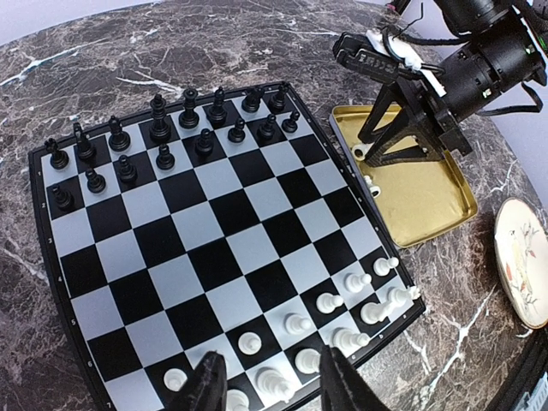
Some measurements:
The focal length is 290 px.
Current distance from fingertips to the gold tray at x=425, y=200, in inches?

About 11.5 in.

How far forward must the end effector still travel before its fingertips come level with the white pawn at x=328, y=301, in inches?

About 3.9 in.

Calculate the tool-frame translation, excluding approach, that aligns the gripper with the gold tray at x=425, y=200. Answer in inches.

7.2 in right, then 1.3 in down.

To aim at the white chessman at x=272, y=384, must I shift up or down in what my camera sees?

Down.

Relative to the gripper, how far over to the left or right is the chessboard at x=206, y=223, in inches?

1.9 in left.

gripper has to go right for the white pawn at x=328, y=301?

Yes.

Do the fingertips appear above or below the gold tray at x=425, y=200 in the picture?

Below.

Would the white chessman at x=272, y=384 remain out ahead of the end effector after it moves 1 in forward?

Yes.

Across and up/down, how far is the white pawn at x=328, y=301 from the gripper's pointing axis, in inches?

1.7 in right, then 2.4 in down.

